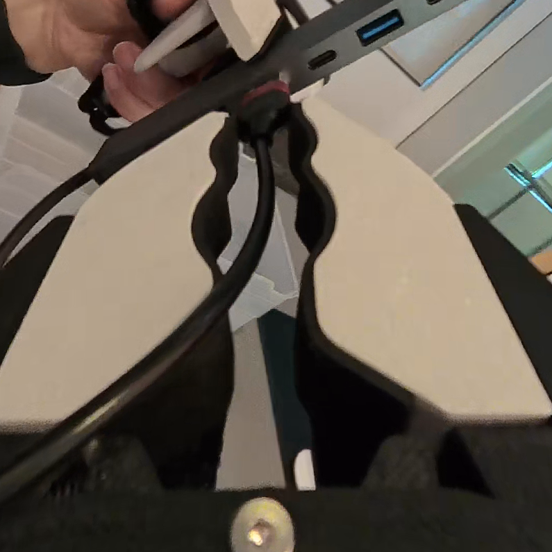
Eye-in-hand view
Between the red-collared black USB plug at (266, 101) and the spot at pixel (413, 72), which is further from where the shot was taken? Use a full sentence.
In this photo, of the spot at pixel (413, 72) and the red-collared black USB plug at (266, 101), the more distant one is the spot at pixel (413, 72).
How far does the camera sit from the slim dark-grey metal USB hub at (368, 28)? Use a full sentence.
The depth at the slim dark-grey metal USB hub at (368, 28) is 13.5cm.
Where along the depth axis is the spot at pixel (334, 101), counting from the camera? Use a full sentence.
The picture puts the spot at pixel (334, 101) at a depth of 337.3cm.
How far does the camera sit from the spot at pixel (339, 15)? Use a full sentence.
The z-distance from the camera to the spot at pixel (339, 15) is 13.9cm.
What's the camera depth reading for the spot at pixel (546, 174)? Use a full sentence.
In camera coordinates, the spot at pixel (546, 174) has a depth of 430.1cm.
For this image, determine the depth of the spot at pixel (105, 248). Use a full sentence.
The depth at the spot at pixel (105, 248) is 8.8cm.
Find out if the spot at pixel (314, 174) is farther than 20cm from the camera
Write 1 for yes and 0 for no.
0
